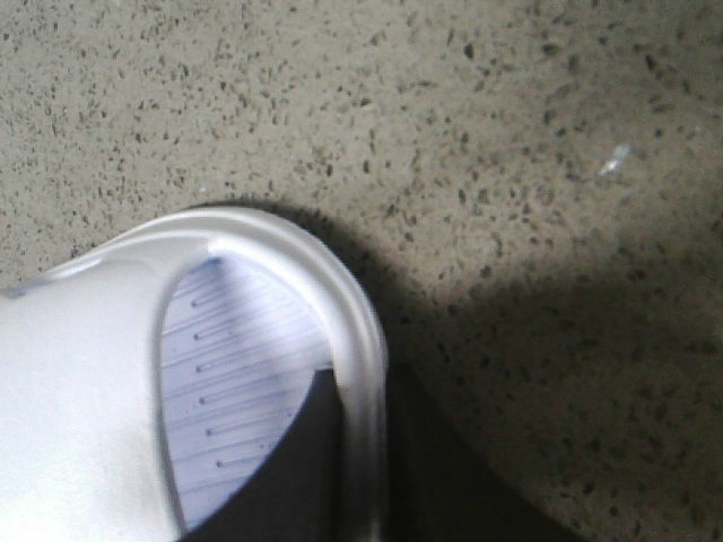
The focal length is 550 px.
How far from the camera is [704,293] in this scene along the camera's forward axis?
0.321 ft

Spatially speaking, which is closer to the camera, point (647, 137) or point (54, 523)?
point (647, 137)

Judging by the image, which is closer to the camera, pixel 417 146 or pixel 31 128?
pixel 417 146

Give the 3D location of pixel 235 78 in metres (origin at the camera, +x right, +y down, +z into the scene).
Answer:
(-0.035, -0.049, 0.151)

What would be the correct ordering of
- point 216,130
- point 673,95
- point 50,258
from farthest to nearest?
point 50,258 > point 216,130 > point 673,95

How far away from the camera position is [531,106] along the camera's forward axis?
112 millimetres

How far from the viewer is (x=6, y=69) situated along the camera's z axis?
0.208 meters

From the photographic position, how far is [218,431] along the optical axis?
5.80 inches

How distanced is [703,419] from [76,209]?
0.187 metres

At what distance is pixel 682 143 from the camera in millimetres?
99

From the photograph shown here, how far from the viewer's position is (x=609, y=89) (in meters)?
0.105

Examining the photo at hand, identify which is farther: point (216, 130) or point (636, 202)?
point (216, 130)

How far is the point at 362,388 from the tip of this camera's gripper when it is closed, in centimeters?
1.7

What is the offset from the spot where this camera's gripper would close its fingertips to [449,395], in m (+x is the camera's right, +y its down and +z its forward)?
(0.018, -0.002, 0.005)

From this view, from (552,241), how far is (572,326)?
17 mm

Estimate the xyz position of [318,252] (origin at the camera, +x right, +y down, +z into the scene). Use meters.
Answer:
(-0.011, -0.002, 0.128)

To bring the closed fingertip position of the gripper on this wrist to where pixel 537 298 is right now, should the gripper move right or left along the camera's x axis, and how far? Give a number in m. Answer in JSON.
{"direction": "right", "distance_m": 0.034}

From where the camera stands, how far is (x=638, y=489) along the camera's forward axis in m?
0.104

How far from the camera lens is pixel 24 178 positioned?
20.3 centimetres

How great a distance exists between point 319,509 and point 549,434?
0.202 feet

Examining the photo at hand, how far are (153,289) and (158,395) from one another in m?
0.026

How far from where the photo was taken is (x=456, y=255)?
0.396 feet

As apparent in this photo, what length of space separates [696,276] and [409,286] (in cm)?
5.6

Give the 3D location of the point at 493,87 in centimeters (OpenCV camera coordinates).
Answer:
(2.6, -3.6, 11.6)

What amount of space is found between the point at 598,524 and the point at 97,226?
164mm

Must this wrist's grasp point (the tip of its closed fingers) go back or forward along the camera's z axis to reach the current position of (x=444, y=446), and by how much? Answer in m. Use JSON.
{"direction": "back", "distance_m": 0.035}

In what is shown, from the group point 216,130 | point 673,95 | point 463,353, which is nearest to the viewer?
point 673,95
